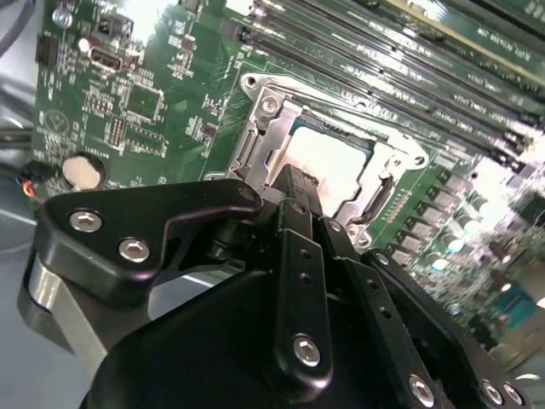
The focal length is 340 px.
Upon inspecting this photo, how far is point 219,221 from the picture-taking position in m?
0.108

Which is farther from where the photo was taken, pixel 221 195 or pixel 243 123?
pixel 243 123

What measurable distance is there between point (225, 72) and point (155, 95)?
0.121 feet

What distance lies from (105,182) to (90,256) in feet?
0.450

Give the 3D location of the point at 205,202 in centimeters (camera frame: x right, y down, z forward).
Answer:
(-2.0, 0.0, 10.1)

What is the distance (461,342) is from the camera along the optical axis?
0.305 feet

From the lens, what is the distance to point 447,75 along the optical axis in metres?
0.154

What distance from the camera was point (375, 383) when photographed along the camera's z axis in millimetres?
71

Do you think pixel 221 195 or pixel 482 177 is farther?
pixel 482 177

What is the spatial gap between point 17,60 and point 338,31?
0.163 m

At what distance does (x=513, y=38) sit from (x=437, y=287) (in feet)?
0.475

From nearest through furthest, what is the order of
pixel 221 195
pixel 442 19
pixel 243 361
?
pixel 243 361 → pixel 221 195 → pixel 442 19

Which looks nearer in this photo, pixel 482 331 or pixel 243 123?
pixel 243 123

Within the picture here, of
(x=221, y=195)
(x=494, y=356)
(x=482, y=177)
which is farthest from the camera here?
(x=494, y=356)

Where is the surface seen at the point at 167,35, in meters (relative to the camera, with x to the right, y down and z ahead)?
(-0.047, -0.076, 0.152)

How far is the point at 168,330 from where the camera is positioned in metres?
0.064

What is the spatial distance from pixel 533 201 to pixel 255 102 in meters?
0.160

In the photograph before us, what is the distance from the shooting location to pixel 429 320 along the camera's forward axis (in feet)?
0.330

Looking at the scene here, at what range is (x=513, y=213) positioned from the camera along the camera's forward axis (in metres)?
0.188

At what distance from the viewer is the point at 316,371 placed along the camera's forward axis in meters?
0.062

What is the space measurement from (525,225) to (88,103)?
0.812 feet

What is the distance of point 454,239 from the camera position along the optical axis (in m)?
0.190

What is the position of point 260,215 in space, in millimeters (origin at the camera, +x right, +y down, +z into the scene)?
(-4, 5, 122)
